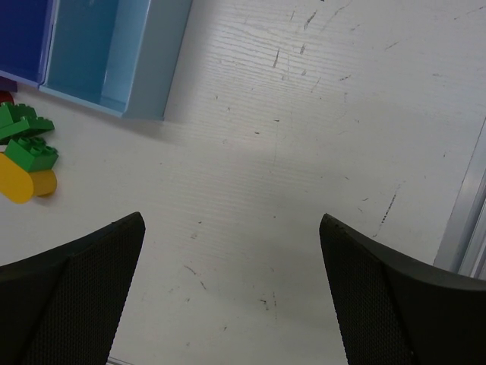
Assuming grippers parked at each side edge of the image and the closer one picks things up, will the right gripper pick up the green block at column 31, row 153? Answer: no
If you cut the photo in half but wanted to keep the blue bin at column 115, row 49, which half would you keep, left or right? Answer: left
